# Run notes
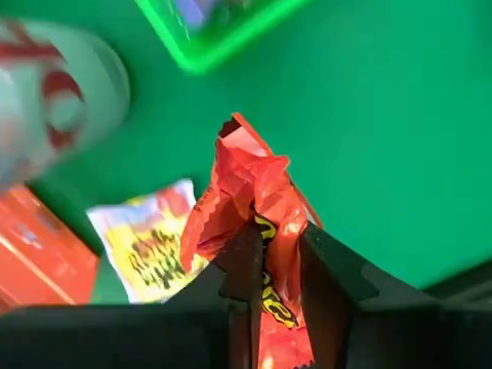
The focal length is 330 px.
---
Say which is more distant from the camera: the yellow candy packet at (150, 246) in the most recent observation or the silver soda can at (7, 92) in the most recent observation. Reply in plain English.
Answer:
I'd go with the yellow candy packet.
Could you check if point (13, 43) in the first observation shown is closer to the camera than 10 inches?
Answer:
Yes
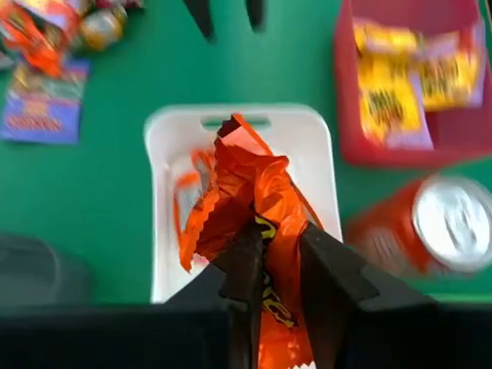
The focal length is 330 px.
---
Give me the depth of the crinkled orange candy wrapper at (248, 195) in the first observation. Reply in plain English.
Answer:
Its depth is about 3.8 inches.
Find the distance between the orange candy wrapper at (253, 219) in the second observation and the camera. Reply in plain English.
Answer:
The depth is 4.1 inches.
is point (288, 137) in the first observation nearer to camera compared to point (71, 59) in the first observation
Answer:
No
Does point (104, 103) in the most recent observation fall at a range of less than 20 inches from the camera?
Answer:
Yes
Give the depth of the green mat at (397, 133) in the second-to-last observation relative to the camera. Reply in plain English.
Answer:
Its depth is about 8.4 inches.
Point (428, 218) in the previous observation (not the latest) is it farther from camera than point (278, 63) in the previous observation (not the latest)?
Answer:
Yes
